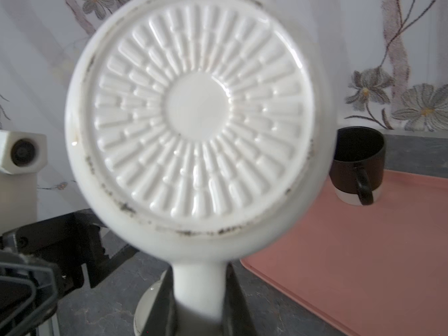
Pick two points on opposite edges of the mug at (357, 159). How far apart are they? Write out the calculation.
Real size ≈ 12.5 cm
Endpoints: (353, 204), (361, 126)
Apparent size = sqrt((361 - 353)^2 + (204 - 126)^2) = 78 px
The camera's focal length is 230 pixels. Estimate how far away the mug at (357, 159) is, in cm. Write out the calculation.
Distance = focal length * real size / apparent size = 230 * 12.5 / 78 = 36.9 cm
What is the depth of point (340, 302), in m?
0.300
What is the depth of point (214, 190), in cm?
6.8
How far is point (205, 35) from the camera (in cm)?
7.6
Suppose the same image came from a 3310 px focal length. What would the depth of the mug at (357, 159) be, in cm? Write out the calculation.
Distance = focal length * real size / apparent size = 3310 * 12.5 / 78 = 530.4 cm
